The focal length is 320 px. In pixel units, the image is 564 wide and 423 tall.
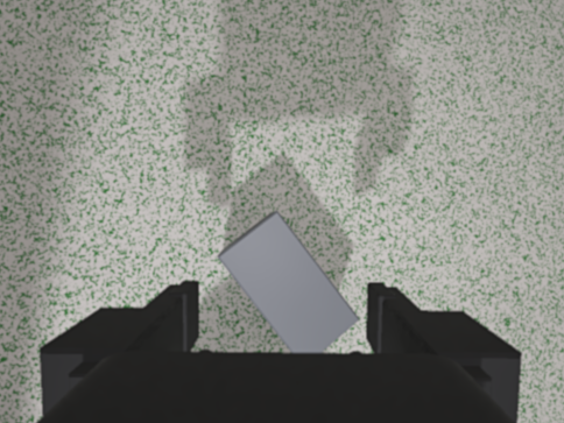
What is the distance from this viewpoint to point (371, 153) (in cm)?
22.5

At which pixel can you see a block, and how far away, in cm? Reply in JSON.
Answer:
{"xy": [288, 286], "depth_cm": 16.7}

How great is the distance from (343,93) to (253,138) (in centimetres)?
7.1

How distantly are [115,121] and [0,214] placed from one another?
87 mm

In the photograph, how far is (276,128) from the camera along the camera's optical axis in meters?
0.217

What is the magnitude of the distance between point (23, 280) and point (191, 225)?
10.2 centimetres

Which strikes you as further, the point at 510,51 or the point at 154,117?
the point at 510,51

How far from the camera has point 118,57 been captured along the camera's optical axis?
0.679 ft

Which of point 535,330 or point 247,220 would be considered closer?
point 247,220

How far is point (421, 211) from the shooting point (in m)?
0.228

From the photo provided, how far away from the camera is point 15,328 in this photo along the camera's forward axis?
194 millimetres

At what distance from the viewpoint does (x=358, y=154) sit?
0.734 ft

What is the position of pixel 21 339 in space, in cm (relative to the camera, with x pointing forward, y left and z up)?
(19.4, 15.4, -7.6)

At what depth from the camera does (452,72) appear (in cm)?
23.5

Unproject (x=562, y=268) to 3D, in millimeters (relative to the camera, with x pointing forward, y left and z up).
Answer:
(239, -210, -43)

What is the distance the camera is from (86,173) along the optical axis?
20.2cm

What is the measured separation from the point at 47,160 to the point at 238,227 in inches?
4.86
